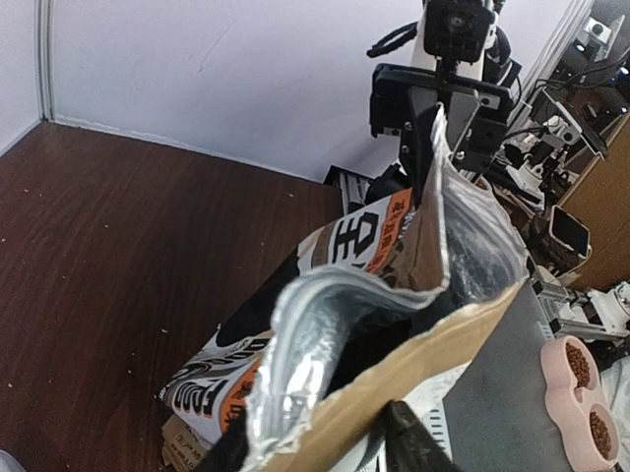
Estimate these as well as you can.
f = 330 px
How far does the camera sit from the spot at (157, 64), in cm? Roughly 53.6 centimetres
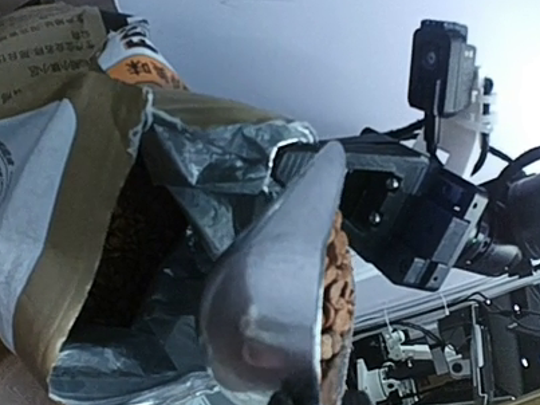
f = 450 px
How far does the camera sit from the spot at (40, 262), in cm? Roughly 14.6 centimetres
